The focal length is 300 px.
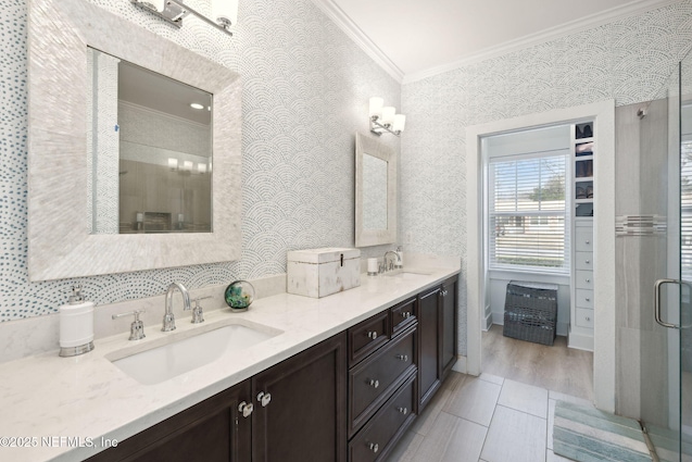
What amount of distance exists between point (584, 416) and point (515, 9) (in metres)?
2.85

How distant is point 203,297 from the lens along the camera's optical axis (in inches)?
54.1

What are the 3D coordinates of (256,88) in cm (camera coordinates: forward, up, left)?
(163, 76, 48)

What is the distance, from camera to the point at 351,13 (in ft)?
7.16

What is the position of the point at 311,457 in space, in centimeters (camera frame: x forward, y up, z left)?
(114, -85, 13)

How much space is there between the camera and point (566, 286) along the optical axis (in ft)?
11.9

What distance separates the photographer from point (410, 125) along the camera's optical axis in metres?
3.04

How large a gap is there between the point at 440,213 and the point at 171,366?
94.6 inches

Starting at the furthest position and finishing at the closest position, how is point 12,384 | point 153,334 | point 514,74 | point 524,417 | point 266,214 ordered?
point 514,74 > point 524,417 > point 266,214 > point 153,334 > point 12,384

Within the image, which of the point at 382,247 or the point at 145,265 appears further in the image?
the point at 382,247

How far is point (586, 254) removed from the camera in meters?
3.18

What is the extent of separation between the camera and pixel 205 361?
1.20m

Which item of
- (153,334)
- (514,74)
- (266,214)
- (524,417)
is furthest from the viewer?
(514,74)

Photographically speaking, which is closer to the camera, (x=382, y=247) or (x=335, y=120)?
(x=335, y=120)

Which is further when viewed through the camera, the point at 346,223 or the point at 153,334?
the point at 346,223

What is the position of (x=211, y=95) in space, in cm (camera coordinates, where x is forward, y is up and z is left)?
(139, 62, 62)

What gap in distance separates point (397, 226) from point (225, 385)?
2346 mm

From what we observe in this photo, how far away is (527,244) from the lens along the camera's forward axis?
390 centimetres

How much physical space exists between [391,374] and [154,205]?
56.1 inches

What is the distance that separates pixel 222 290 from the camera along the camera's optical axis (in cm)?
145

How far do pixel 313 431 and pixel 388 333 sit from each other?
0.64m

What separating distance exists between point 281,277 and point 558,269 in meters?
3.53

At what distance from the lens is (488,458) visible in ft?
5.67
